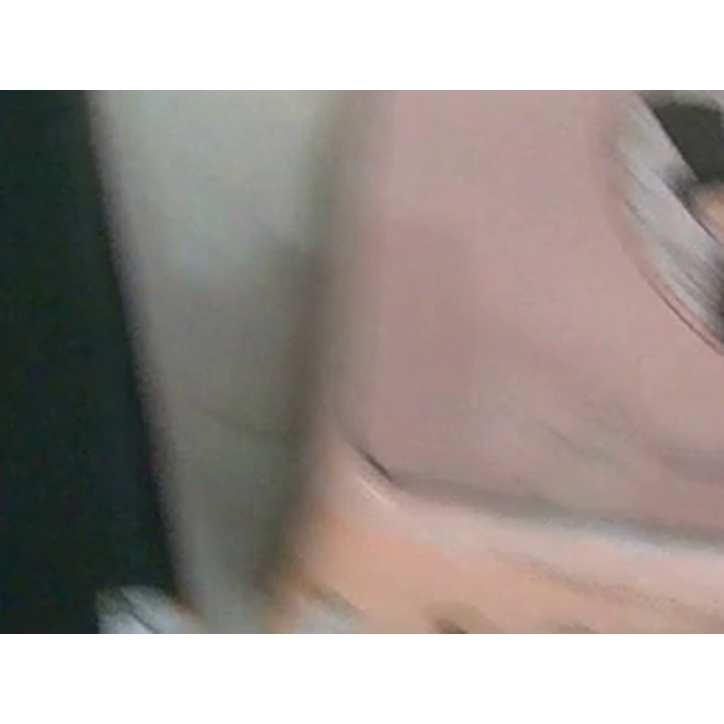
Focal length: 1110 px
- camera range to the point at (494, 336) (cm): 22.9
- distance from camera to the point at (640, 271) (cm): 25.3
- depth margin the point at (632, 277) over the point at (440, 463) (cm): 4.2
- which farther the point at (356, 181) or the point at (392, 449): point at (356, 181)
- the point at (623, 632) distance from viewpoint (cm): 24.9
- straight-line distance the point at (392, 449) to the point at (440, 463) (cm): 0.9
